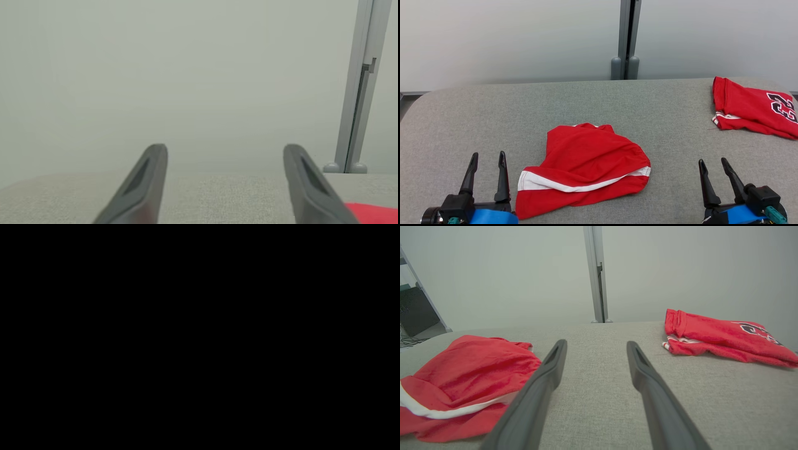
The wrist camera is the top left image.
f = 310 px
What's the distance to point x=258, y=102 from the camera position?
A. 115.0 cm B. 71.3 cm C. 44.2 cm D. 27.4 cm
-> B.
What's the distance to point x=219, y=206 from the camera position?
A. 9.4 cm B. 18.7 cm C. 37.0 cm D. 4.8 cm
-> C.
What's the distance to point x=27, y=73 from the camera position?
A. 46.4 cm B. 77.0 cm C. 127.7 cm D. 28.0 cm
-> B.
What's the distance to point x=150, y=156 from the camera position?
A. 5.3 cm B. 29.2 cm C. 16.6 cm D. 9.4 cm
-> D.
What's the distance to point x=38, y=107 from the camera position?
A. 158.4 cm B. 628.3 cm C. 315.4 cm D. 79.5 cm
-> D.
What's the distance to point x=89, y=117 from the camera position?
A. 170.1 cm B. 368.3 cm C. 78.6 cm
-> C.
